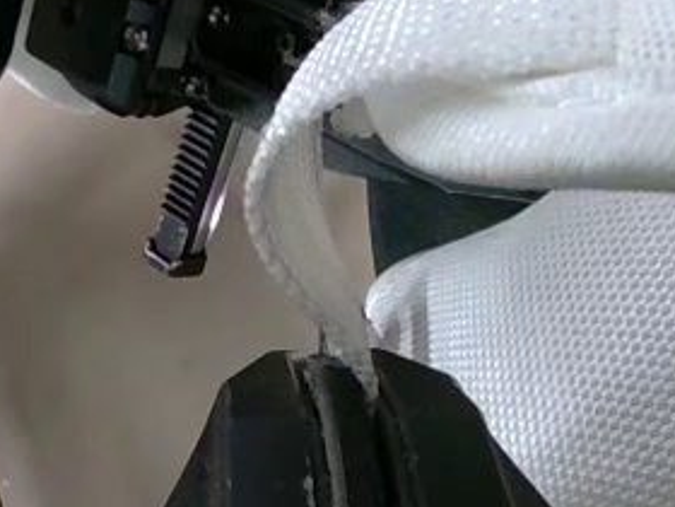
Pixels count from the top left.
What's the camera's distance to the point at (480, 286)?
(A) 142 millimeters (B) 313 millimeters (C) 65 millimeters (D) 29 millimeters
A
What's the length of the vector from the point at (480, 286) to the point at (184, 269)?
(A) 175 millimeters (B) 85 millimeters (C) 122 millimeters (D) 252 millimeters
B
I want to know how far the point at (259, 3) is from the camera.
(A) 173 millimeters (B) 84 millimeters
A
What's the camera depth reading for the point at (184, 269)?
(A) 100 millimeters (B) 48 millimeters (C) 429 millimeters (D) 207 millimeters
D
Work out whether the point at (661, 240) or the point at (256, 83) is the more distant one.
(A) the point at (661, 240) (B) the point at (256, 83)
B
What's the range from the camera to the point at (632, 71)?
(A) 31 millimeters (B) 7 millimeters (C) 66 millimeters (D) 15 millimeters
C
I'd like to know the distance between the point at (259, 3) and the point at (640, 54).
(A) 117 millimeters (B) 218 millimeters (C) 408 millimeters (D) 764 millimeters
A
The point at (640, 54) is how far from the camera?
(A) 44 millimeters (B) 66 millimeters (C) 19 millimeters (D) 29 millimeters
B
